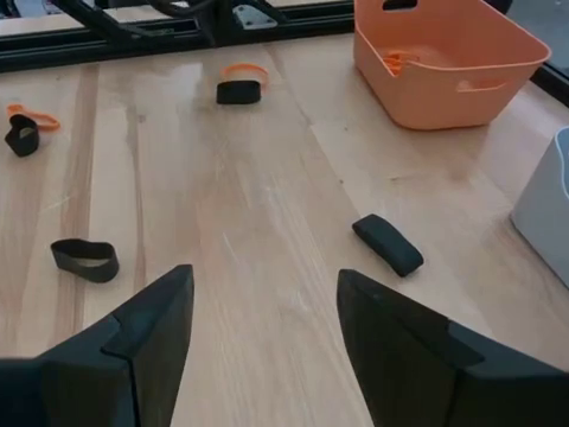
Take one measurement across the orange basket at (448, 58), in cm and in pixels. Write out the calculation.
Real size ≈ 18.9 cm
Edges: (356, 64), (539, 64)
Size in pixels = 539 - 356 = 183 px
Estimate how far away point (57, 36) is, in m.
0.540
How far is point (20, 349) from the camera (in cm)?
26.3
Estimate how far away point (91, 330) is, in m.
0.067
